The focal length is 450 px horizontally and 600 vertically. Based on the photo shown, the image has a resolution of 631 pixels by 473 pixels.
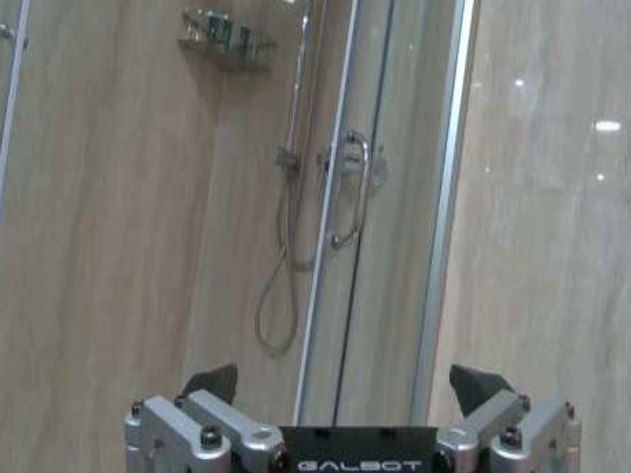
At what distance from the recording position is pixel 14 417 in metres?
1.16

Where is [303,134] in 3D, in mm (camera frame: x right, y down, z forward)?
(-36, -235, 1361)

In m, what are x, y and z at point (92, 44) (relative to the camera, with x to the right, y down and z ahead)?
(-0.609, -0.395, 1.230)

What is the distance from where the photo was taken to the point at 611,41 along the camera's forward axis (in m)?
0.92

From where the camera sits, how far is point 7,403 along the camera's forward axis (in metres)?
1.15

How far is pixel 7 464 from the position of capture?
115.9 cm

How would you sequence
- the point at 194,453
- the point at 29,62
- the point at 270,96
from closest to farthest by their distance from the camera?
the point at 194,453
the point at 29,62
the point at 270,96

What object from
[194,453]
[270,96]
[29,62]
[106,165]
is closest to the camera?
[194,453]

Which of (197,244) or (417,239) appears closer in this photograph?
(417,239)

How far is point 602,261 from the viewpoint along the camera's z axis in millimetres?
886

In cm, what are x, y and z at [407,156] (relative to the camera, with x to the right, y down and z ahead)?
(24.5, -16.1, 117.8)

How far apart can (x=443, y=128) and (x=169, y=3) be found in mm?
906

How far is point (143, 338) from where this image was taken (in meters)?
1.43

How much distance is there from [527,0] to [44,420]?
1.46m

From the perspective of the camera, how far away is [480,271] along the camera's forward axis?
101.7 cm

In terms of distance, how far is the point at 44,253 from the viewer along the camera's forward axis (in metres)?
1.19

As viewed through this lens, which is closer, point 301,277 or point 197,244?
point 301,277

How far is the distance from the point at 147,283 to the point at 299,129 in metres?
0.60

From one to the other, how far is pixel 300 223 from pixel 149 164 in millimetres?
495

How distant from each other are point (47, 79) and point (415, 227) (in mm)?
983

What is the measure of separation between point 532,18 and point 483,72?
5.26 inches

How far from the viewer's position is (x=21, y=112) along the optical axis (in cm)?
109.4

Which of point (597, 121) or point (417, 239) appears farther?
point (417, 239)
